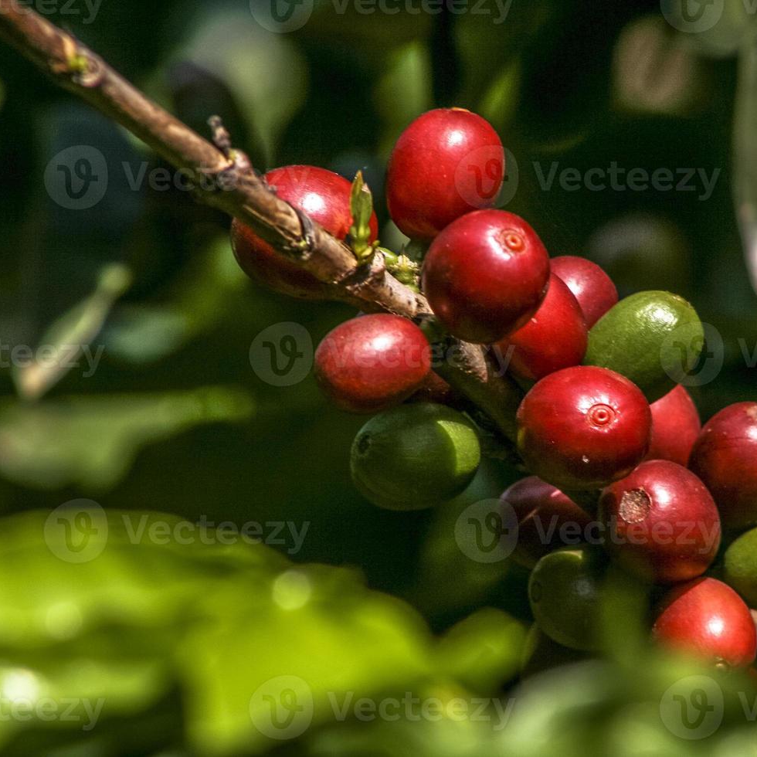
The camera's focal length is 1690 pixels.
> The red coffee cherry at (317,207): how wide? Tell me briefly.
Just about 14mm.
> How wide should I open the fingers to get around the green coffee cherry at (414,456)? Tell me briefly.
Probably around 11mm.
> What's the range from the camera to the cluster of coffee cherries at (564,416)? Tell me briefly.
177mm, roughly.
